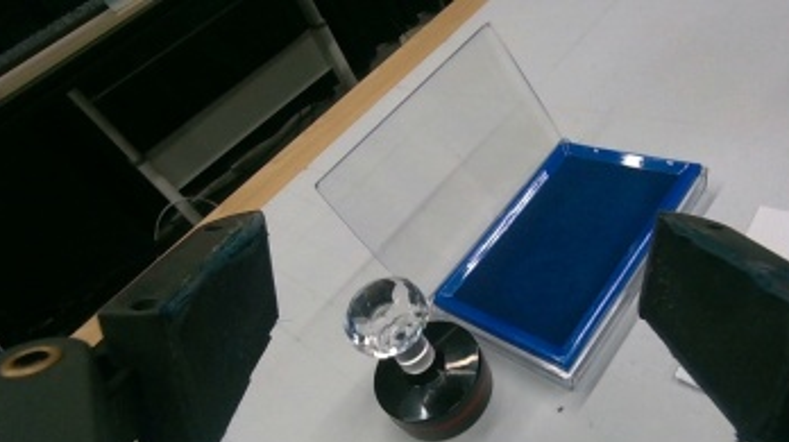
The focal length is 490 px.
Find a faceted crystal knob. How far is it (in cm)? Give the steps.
Location: (388, 311)
Edges: (379, 357), (412, 284)
Size in pixels = sqrt((412 - 379)**2 + (357 - 284)**2) = 80 px
True size ~ 3.1 cm
Distance = focal length * true size / size in pixels = 490 * 3.1 / 80 = 19.0 cm
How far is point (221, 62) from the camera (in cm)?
157.8
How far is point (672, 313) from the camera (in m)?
0.096
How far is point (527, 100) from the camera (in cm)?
29.1
